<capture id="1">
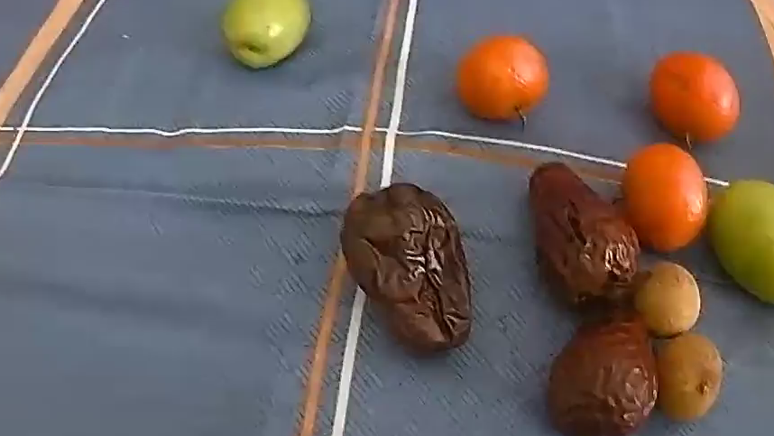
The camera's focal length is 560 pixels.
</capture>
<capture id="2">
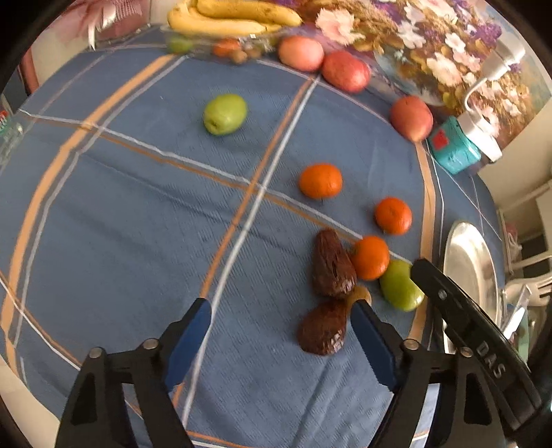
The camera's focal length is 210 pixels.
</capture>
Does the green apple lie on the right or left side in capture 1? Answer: left
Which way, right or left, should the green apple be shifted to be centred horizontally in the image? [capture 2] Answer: left
